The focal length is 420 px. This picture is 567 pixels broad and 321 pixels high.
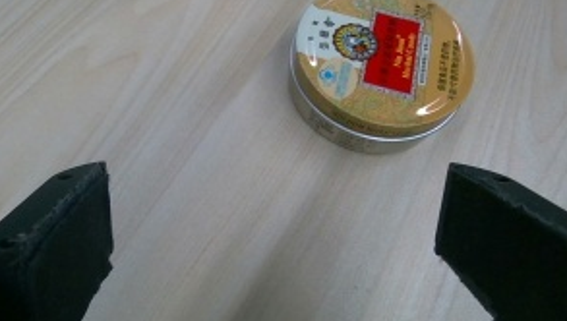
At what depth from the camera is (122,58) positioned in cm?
17.9

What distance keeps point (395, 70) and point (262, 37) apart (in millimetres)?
64

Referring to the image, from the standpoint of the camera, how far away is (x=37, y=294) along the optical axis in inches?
2.40

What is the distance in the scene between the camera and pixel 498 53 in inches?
8.14

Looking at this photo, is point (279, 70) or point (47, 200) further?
point (279, 70)

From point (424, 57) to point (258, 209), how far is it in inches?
3.45

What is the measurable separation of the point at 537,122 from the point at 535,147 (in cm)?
1.3

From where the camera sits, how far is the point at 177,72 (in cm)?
18.0

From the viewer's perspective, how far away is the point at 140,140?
0.17m

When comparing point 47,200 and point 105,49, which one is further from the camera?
point 105,49

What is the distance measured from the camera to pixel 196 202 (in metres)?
0.16

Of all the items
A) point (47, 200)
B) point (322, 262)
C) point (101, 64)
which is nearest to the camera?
point (47, 200)

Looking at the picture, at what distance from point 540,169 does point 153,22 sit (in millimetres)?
179

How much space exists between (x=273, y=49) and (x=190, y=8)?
4.5cm

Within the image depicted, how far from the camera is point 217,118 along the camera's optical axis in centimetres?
17.3

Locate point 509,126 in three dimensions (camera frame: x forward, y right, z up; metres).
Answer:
(0.191, 0.096, 0.015)

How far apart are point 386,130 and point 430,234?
1.74 inches

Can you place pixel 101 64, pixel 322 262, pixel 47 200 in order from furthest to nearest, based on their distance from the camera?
pixel 101 64, pixel 322 262, pixel 47 200

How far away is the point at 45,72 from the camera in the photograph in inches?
6.74

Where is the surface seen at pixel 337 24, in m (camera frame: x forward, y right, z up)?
(0.170, 0.021, 0.055)

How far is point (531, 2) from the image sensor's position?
0.22 meters

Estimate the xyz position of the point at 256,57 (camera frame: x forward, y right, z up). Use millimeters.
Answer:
(188, -13, 47)

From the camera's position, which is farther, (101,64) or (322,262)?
(101,64)
